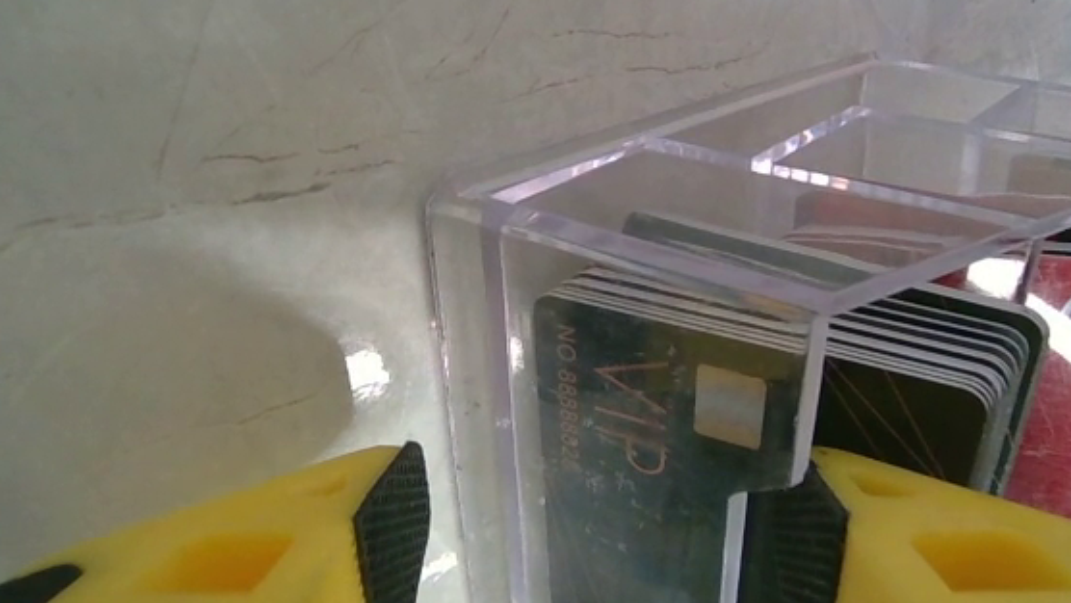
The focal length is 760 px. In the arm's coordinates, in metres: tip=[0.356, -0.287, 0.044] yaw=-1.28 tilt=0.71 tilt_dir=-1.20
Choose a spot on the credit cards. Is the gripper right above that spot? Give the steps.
Credit cards: pixel (661, 411)
Going straight down, the gripper lands at: (521, 423)
Error right in the image: about 0.008 m
Error up in the image: about 0.009 m
Image right, in the arm's axes = (cos(yaw), sin(yaw)) = (cos(-1.28), sin(-1.28)) = (0.287, -0.958)
Image up, in the arm's axes = (-sin(yaw), cos(yaw)) = (0.958, 0.287)
Move = error right * image right + error up * image up = 0.008 * (0.287, -0.958) + 0.009 * (0.958, 0.287) = (0.011, -0.005) m
Goal = tip + move = (0.356, -0.287) + (0.011, -0.005) = (0.367, -0.292) m
Distance to move = sqrt(0.011^2 + (-0.005)^2) = 0.012 m
Lined up (within 0.02 m)? 0.012 < 0.02, so yes
